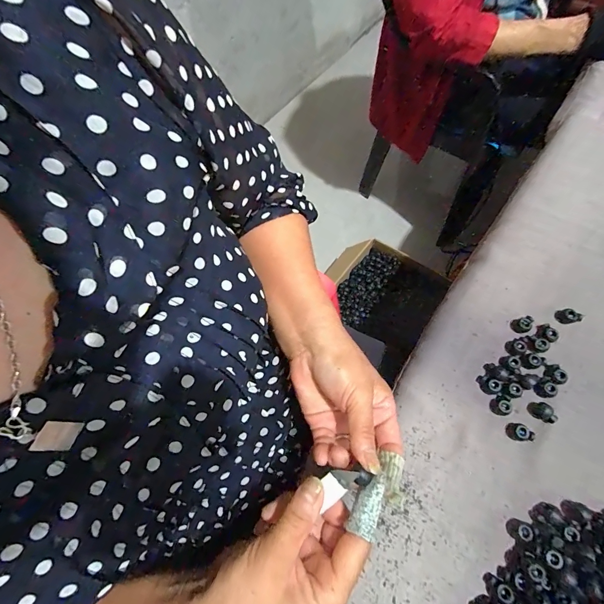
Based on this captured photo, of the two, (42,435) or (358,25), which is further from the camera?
(358,25)

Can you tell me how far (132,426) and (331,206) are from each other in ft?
3.347

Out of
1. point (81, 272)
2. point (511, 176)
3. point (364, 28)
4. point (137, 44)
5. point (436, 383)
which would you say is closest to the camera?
point (81, 272)

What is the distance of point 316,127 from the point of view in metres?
1.382

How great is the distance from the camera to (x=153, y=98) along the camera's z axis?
0.184 metres

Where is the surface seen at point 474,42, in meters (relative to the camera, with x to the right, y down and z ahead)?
(0.292, -0.439, 0.574)

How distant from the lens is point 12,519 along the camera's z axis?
0.167 metres

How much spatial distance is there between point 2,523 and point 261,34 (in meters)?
1.400

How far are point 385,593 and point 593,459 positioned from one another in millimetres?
224

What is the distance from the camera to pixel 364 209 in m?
1.123

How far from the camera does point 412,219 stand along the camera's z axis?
1.087 metres

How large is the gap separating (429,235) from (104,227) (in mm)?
1040

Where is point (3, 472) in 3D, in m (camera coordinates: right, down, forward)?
(-0.142, 0.081, 0.161)

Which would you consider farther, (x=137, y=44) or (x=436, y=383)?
(x=436, y=383)

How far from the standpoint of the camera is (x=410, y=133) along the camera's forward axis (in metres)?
0.850

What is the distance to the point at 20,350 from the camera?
6.13 inches

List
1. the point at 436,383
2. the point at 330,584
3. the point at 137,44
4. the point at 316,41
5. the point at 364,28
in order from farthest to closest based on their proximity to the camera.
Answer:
the point at 364,28 → the point at 316,41 → the point at 436,383 → the point at 330,584 → the point at 137,44

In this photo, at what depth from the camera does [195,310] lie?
0.720 ft

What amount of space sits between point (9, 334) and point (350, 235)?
3.315 ft

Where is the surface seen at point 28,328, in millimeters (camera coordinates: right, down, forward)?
(-127, 12, 157)

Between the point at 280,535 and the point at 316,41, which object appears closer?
the point at 280,535

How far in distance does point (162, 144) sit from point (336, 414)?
24.1cm

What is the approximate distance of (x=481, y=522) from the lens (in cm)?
29.8
